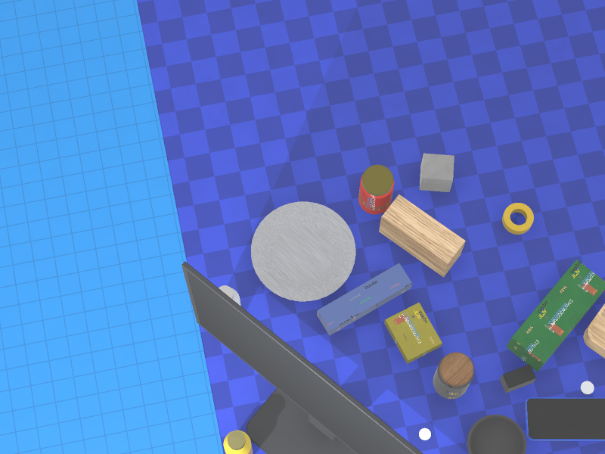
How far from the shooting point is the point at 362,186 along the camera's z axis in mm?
2510

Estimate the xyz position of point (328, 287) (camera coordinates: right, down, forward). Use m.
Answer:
(0.048, 0.111, 2.532)

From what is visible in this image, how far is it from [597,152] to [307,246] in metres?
0.584

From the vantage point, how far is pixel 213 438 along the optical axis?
3347 mm

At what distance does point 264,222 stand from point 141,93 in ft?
3.862

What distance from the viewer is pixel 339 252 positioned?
2.559 meters

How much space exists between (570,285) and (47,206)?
156.0 centimetres

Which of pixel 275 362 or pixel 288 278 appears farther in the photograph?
pixel 288 278

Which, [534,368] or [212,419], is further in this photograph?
[212,419]

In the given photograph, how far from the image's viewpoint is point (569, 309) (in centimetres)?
246.1

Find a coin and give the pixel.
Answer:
[587,387]

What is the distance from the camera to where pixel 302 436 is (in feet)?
8.027

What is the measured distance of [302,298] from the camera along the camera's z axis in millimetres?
2525

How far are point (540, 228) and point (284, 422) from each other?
60.1cm

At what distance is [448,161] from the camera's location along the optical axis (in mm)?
2560

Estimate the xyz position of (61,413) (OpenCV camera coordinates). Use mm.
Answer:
(-585, 453, 3365)

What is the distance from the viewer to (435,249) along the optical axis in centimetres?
248.0
